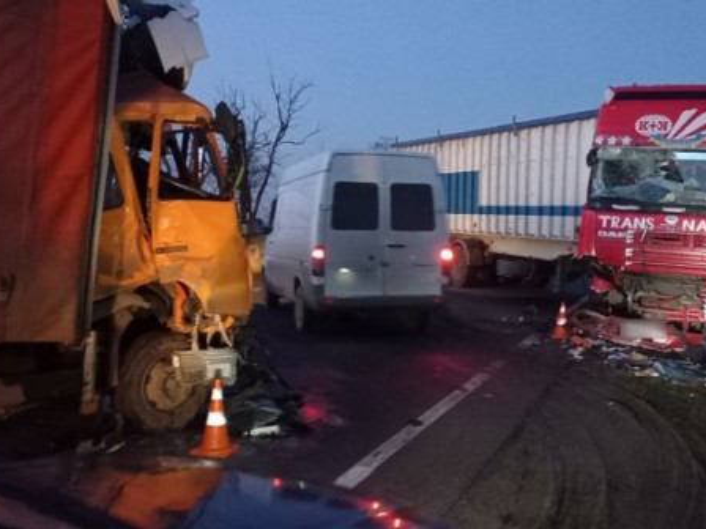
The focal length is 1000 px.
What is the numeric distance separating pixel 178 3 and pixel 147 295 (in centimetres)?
246

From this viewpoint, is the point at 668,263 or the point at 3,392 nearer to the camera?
the point at 3,392

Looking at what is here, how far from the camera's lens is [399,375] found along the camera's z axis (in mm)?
10974

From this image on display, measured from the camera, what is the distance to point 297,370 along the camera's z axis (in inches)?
443

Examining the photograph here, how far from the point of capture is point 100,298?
734 cm

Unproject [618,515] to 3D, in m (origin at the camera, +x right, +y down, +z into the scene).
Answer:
(1.60, 1.52, 5.97)

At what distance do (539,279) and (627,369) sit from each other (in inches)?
404

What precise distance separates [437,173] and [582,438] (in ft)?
20.2

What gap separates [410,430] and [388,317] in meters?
7.66

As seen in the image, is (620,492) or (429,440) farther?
(429,440)

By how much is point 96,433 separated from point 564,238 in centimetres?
1179

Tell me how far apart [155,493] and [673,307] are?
974 centimetres

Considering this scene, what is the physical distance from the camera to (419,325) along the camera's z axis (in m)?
14.4

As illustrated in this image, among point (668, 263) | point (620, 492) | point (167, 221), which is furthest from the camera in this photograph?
point (668, 263)

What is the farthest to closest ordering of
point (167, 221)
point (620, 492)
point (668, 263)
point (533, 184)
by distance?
point (533, 184) → point (668, 263) → point (167, 221) → point (620, 492)

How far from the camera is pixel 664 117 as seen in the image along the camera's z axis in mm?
12720

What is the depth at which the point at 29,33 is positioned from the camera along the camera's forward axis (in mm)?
6216

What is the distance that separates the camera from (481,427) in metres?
8.44

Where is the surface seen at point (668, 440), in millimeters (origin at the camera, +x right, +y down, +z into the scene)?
(2579, 1436, 8043)

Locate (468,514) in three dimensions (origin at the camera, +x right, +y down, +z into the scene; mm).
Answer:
(696, 1501, 5992)

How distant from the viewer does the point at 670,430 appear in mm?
8402

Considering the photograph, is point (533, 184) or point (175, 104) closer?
point (175, 104)

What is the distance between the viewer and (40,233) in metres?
6.41
